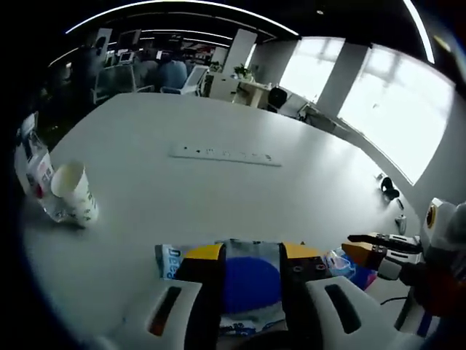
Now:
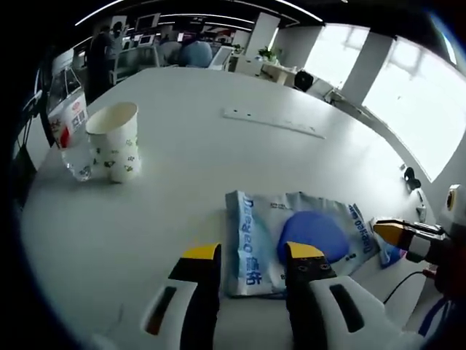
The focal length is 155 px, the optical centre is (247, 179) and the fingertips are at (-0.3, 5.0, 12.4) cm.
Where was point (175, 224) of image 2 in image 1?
[122, 267]
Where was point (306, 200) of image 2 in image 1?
[239, 247]
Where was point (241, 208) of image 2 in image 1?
[165, 260]
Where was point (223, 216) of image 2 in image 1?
[157, 262]
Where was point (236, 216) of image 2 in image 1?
[161, 266]
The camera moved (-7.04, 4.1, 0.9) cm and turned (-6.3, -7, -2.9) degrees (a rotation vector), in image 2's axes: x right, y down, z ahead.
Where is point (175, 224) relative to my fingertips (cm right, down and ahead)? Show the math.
In image 1: (122, 267)
Lens distortion: too large to triangulate
Depth by eye: about 14.1 cm
Right of the camera: about -7.4 cm
Down from the camera: about 4.6 cm
Offset = (right, down, depth) - fingertips = (-7.4, 4.6, 14.1) - (-0.3, 5.0, 12.4) = (-7.1, -0.4, 1.7) cm
Between the fingers? no
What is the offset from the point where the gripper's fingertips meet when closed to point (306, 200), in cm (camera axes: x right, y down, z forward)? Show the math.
In image 1: (239, 247)
Lens distortion: too large to triangulate
Depth by eye: about 19.9 cm
Right of the camera: about 8.0 cm
Down from the camera: about 2.9 cm
Offset = (right, down, depth) - fingertips = (8.0, 2.9, 19.9) - (-0.3, 5.0, 12.4) = (8.3, -2.1, 7.5) cm
Between the fingers? no
